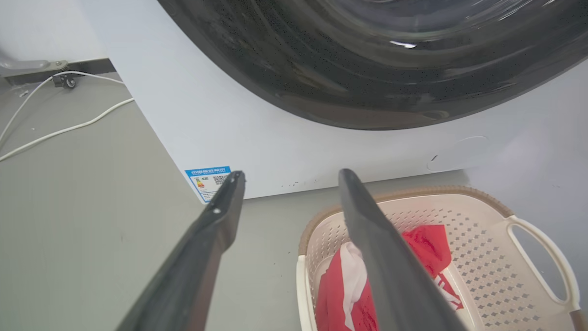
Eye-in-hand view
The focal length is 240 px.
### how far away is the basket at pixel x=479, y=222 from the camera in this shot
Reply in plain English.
It's about 344 mm away.

